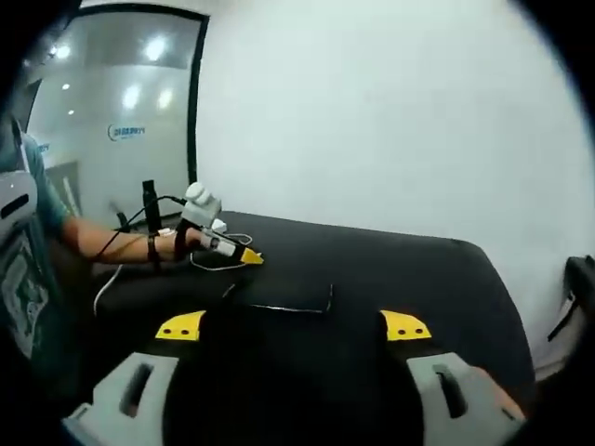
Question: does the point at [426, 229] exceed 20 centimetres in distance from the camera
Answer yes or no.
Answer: yes

